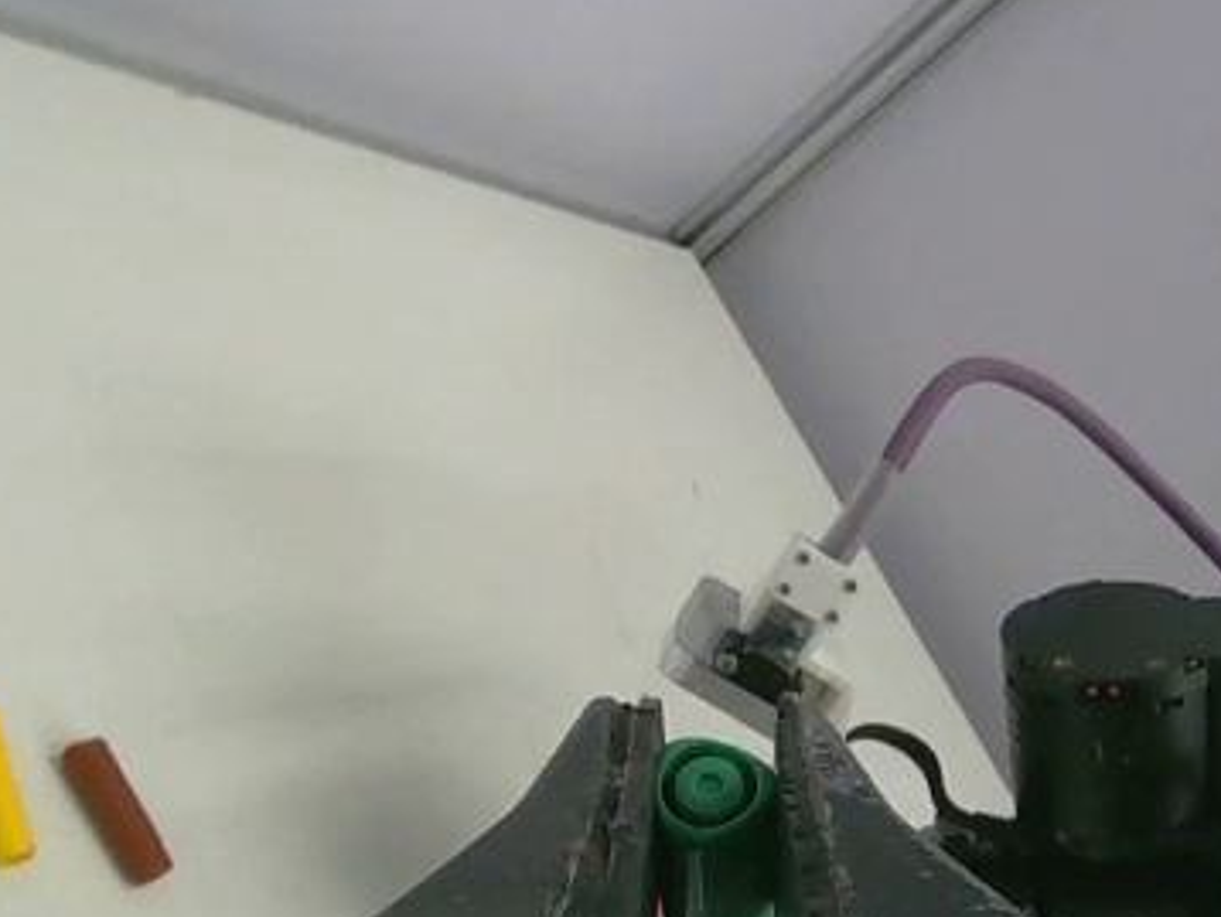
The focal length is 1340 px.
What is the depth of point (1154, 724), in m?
0.32
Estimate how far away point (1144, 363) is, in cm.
80.0
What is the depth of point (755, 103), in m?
0.86
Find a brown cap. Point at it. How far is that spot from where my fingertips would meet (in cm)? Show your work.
Where the fingertips would meet: pixel (722, 731), depth ~ 14.9 cm
Brown cap: pixel (93, 775), depth ~ 35.8 cm
Ahead = object depth - fingertip depth = 35.8 - 14.9 = 20.9 cm
Right of the fingertips ~ -16.9 cm
Down from the fingertips ~ 3.7 cm
Distance = sqrt(ahead**2 + right**2 + down**2) = sqrt(20.9**2 + (-16.9)**2 + 3.7**2) = 27.1 cm
